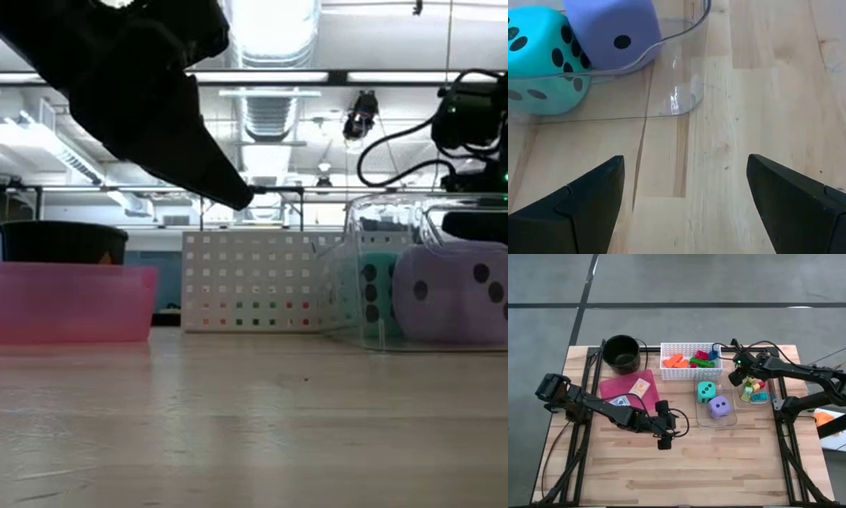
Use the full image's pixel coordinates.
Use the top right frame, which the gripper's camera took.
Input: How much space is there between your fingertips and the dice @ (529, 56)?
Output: Around 6.7 in, I'd say.
